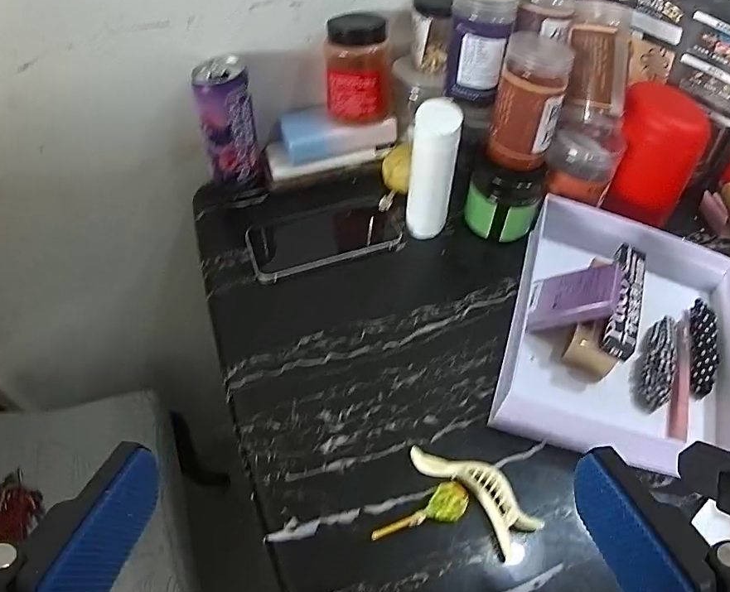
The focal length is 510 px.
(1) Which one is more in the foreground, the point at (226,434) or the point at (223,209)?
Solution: Measured from the camera, the closer of the point at (226,434) and the point at (223,209) is the point at (223,209).
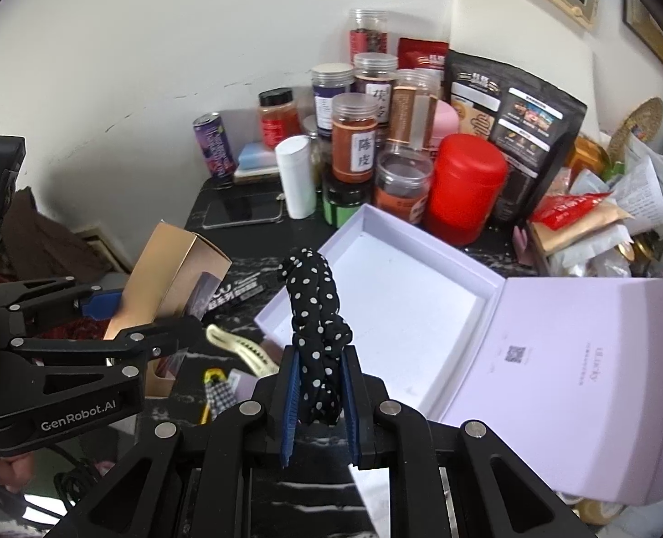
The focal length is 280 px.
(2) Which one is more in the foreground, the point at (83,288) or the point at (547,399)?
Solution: Measured from the camera, the closer of the point at (83,288) and the point at (547,399) is the point at (83,288).
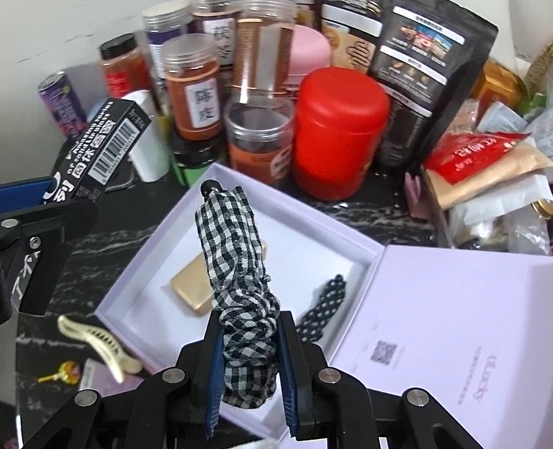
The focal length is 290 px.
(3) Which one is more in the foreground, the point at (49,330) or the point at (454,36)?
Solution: Measured from the camera, the closer of the point at (49,330) and the point at (454,36) is the point at (454,36).
